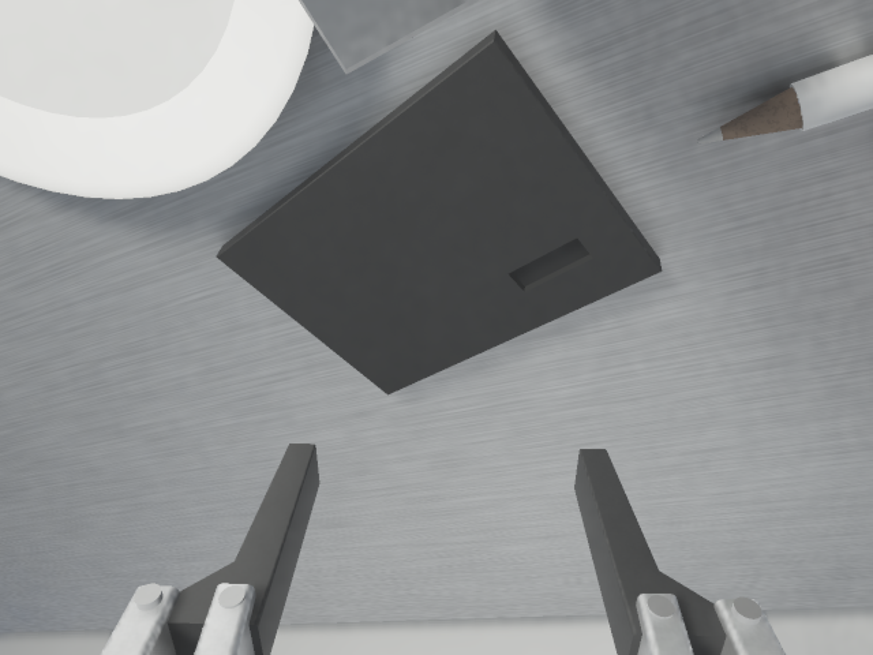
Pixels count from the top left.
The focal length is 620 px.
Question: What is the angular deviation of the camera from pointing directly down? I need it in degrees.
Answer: approx. 46°

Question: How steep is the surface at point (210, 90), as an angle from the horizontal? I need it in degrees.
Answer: approx. 26°

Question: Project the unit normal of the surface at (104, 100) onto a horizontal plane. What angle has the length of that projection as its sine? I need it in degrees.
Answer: approx. 0°

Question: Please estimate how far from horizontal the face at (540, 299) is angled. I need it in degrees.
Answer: approx. 0°

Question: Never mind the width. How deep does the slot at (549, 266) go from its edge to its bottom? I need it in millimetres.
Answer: approx. 4 mm

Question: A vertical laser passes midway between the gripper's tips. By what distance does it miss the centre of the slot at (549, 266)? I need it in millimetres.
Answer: approx. 48 mm

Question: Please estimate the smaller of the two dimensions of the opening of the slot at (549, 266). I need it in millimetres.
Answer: approx. 13 mm

